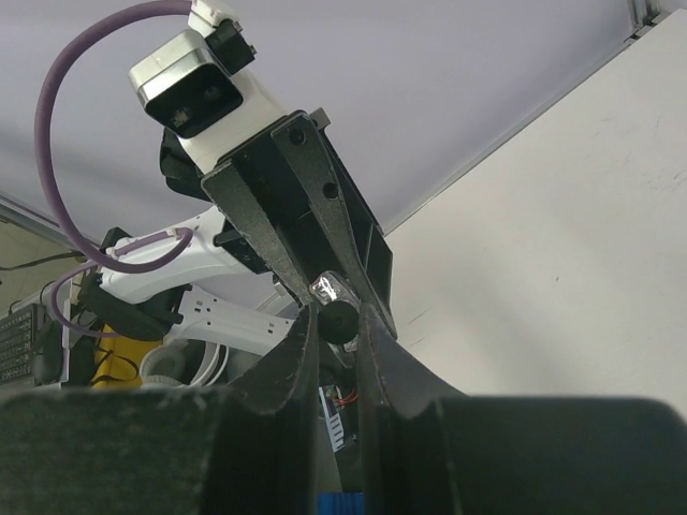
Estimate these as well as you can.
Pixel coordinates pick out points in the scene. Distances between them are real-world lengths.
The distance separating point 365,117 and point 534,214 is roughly 33.4 centimeters.
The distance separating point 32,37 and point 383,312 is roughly 64.6 centimeters.
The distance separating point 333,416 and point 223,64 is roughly 62.5 centimeters.
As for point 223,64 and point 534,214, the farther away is point 534,214.
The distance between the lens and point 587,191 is 62.6 centimeters.
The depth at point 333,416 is 71.7 centimeters.
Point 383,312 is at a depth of 20.8 centimeters.
